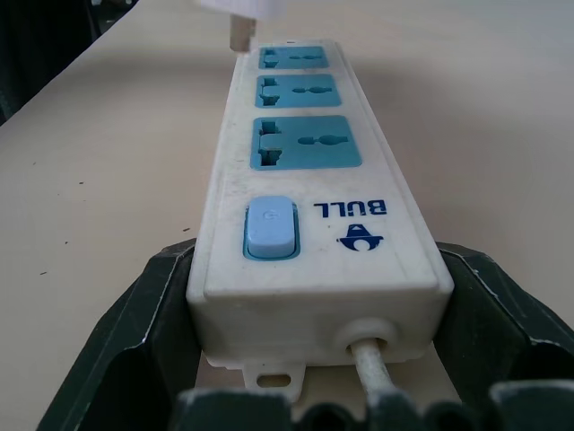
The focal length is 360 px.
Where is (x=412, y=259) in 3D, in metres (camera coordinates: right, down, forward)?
(0.027, 0.009, 0.074)

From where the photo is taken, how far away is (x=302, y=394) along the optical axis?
0.319 ft

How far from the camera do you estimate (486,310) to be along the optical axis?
0.065 meters

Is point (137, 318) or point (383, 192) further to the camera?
point (383, 192)

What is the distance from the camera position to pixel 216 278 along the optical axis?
0.071 metres

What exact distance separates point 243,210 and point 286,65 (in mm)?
100

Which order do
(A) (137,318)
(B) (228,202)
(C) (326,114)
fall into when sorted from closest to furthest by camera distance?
(A) (137,318), (B) (228,202), (C) (326,114)

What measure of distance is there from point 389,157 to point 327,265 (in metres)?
0.045

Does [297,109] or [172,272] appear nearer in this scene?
[172,272]

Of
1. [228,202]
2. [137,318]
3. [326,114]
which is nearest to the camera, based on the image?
[137,318]

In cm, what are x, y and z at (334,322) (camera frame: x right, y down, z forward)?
(1.1, 2.3, 7.4)

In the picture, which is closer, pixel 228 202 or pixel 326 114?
pixel 228 202

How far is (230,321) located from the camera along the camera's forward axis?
0.241 feet

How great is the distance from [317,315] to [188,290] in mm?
27

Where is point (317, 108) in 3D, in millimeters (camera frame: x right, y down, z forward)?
(13, -39, 128)

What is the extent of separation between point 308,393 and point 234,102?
0.103 meters

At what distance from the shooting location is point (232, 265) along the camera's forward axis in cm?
7.4

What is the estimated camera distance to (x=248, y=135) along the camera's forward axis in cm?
11.5

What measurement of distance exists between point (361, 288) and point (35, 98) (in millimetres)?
243

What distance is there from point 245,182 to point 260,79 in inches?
2.82

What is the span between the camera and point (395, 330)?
0.250ft

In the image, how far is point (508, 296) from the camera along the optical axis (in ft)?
0.210

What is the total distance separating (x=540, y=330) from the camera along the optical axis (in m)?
0.059
